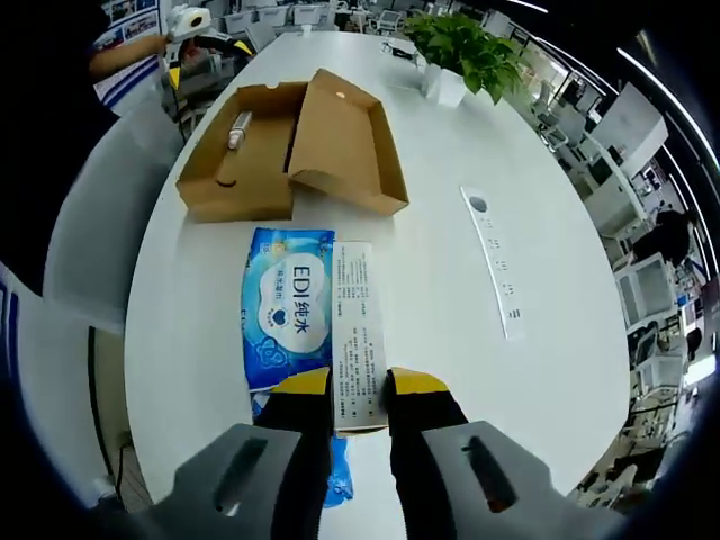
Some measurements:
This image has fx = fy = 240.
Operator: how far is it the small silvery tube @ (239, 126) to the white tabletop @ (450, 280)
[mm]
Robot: 472 millimetres
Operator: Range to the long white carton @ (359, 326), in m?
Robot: 0.122 metres
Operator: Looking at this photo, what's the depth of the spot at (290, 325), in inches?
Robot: 9.1 inches
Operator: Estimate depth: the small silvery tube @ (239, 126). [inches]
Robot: 14.2 inches
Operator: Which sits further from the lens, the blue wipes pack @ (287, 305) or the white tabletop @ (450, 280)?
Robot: the white tabletop
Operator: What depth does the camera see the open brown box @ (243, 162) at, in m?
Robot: 0.357 metres
